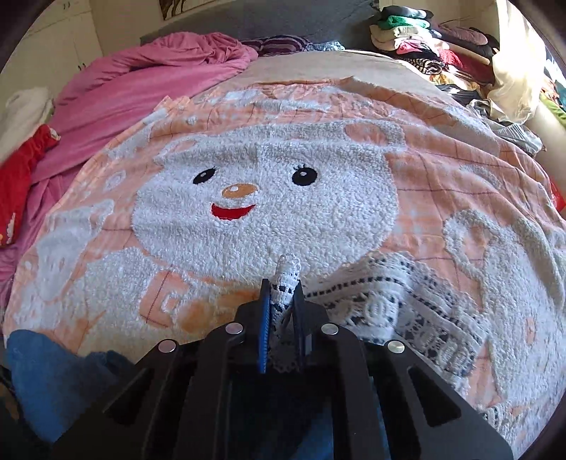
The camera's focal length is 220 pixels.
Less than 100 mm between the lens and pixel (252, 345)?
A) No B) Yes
B

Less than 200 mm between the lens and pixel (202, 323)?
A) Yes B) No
A

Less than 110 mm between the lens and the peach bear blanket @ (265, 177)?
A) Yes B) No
B

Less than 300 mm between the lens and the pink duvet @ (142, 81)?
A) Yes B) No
B

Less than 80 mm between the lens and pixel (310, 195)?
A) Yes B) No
B

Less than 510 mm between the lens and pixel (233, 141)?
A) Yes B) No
A

